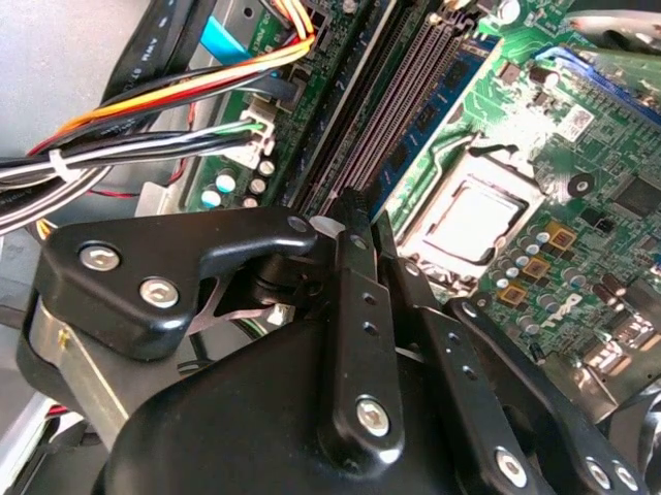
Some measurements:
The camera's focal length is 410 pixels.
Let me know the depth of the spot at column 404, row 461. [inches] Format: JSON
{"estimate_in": 2.7}
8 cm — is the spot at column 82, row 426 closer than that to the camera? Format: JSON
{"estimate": false}
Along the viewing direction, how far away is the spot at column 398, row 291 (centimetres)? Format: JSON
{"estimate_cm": 11.8}
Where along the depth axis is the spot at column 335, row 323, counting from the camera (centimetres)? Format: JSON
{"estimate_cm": 8.6}
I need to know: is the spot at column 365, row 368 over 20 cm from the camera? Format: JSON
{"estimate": false}
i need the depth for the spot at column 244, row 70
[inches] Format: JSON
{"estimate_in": 4.4}
